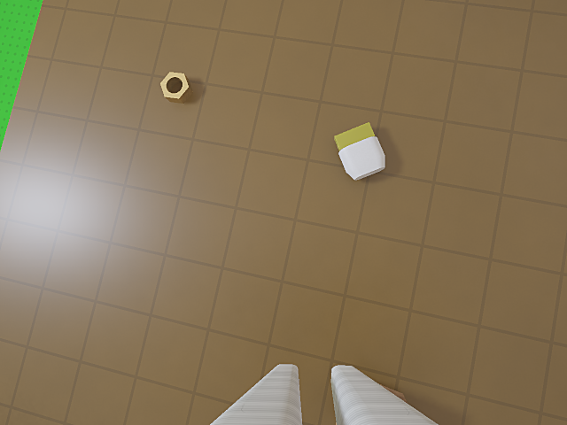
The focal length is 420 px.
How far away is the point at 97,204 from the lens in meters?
0.265

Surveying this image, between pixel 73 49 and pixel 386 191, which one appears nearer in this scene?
pixel 386 191

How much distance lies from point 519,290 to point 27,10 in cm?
152.9

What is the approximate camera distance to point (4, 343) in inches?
10.29

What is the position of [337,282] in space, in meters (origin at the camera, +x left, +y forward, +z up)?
(-0.030, 0.240, -0.039)

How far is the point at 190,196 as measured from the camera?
0.257 meters

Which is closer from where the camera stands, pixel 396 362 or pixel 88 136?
pixel 396 362

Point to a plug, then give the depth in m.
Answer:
[361,151], 0.235 m

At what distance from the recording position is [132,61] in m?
0.274

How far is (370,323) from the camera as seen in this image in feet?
0.769

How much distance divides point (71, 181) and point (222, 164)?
0.324 ft

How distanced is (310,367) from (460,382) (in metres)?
0.080

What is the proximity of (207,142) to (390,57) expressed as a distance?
0.120 meters

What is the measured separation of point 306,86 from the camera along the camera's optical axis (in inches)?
10.08

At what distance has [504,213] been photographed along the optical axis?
0.232m

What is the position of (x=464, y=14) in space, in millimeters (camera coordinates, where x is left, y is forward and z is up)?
(-106, 249, 116)

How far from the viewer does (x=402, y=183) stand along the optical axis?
0.792 feet

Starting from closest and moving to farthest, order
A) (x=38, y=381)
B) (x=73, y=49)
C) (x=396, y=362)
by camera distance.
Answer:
(x=396, y=362) < (x=38, y=381) < (x=73, y=49)

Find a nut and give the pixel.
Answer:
[174, 81]
